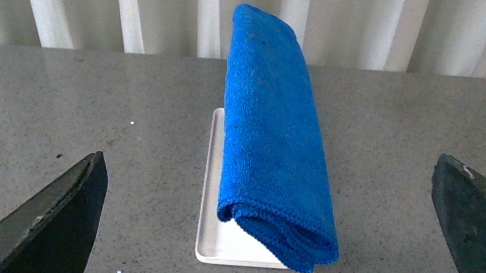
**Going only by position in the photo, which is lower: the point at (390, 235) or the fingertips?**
The point at (390, 235)

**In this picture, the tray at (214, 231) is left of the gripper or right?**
Left

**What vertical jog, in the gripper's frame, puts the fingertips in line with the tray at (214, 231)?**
Down: 26.6 cm

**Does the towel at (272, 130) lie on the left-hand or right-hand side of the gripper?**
Right

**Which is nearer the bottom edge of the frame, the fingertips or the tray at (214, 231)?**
The tray at (214, 231)

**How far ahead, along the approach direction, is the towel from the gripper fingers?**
About 19.8 cm

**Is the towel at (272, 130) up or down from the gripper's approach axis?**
Down

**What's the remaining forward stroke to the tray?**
About 20.5 cm

